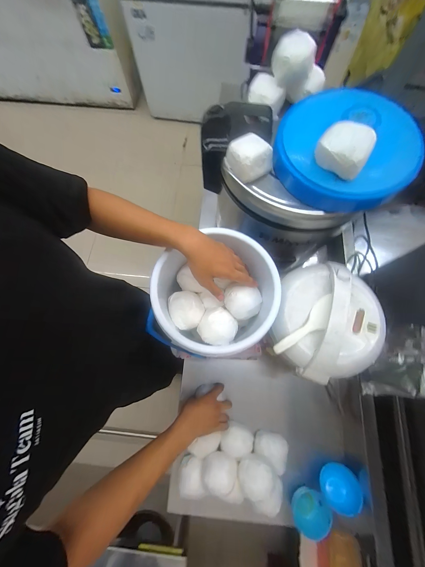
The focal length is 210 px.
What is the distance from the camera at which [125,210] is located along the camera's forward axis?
0.38 m

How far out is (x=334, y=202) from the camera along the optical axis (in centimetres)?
38.4

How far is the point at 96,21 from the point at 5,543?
8.725ft

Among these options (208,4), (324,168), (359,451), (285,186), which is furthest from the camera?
(208,4)

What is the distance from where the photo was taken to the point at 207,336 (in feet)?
1.48

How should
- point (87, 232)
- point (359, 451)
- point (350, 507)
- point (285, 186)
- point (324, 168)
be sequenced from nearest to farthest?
point (324, 168) → point (285, 186) → point (350, 507) → point (359, 451) → point (87, 232)

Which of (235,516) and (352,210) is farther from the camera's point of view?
(235,516)

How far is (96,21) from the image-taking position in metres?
1.54

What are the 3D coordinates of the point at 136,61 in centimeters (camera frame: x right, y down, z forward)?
(-63.5, -183.8, 172.9)

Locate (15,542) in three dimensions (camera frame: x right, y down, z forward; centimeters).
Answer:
(-24.5, 32.1, 25.2)

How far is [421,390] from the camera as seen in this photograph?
41.2 centimetres

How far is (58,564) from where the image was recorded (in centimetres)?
24.0

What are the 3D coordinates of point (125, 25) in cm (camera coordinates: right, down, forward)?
(-64.2, -188.0, 152.5)

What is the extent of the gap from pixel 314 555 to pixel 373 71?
5.357ft

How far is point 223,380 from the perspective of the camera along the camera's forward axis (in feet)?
2.06

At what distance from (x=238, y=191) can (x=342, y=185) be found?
0.628ft

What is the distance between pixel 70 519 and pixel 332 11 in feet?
3.52

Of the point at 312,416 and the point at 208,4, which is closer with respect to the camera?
the point at 312,416

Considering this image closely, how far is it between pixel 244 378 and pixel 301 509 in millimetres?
318

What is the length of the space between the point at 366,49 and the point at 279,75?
1.792 feet

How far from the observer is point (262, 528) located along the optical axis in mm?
1292

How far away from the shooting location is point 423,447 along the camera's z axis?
1.878 ft

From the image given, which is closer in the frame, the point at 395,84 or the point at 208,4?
the point at 395,84
